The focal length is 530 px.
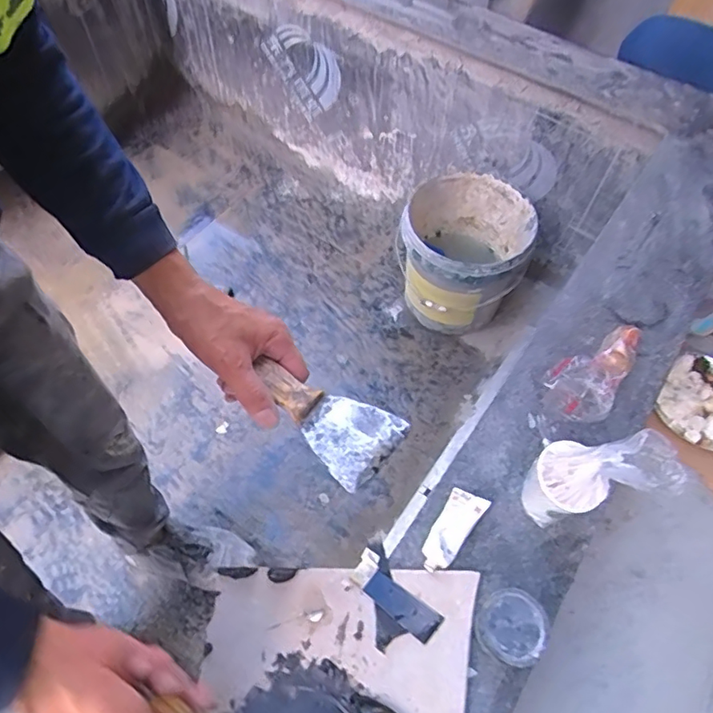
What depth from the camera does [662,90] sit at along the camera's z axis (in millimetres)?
1029

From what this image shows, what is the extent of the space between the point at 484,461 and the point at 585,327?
270 millimetres

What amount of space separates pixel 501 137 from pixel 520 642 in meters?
1.126

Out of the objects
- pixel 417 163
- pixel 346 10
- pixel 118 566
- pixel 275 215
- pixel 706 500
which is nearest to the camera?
pixel 706 500

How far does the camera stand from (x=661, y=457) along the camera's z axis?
1.544 feet

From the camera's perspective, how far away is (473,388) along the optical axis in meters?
1.352

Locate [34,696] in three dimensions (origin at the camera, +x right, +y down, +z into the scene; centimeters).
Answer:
(-22.9, 24.1, 38.4)

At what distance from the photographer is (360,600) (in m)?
0.559

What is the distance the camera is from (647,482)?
0.463m

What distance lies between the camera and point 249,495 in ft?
3.978

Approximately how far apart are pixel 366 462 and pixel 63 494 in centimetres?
104.0

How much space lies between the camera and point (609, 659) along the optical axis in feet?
2.877

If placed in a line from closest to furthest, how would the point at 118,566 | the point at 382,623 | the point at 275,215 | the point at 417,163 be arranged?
the point at 382,623
the point at 118,566
the point at 417,163
the point at 275,215

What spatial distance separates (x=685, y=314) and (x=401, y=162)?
3.209 ft

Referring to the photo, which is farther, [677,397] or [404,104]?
[404,104]

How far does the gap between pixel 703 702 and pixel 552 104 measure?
110.5cm

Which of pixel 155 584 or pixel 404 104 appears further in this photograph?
pixel 404 104

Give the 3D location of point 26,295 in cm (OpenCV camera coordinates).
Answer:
(-33.5, -6.2, 53.2)

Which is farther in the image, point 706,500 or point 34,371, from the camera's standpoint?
point 706,500

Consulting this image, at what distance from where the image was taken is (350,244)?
64.14 inches

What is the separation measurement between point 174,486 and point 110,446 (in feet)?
1.751

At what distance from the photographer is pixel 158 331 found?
1.421 metres

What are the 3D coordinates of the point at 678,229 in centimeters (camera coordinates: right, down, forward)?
(52.3, -20.7, 85.4)
